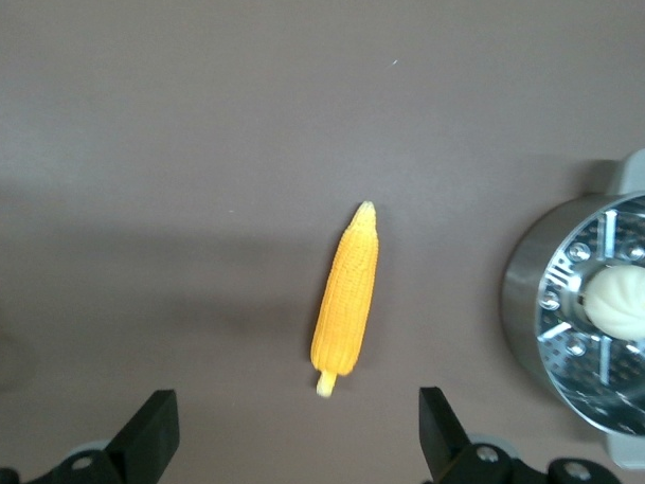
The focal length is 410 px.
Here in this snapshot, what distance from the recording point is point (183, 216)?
1.411 feet

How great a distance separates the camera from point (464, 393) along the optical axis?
0.44 metres

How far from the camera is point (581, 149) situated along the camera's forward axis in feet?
1.39

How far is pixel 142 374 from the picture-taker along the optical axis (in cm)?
44.2

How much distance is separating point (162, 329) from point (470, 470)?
1.317ft

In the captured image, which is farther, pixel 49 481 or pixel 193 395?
pixel 193 395

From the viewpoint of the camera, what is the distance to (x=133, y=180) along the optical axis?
1.404 feet

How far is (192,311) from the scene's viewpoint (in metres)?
0.44

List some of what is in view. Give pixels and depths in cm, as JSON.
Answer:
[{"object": "corn", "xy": [347, 297], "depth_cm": 39.7}, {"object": "steamer pot", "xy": [525, 297], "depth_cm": 38.2}]

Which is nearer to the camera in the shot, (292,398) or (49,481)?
(49,481)

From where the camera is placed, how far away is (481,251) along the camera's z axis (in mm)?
432

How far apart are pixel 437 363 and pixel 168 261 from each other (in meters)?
0.31

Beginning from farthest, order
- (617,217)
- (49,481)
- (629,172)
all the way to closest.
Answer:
1. (617,217)
2. (629,172)
3. (49,481)

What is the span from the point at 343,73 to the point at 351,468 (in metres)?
0.42

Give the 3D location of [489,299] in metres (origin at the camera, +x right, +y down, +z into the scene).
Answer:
(0.180, 0.061, 0.436)

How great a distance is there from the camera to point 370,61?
0.42 meters

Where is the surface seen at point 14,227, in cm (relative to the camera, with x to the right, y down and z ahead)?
(-32.6, -1.6, 43.2)

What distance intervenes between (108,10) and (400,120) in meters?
0.32
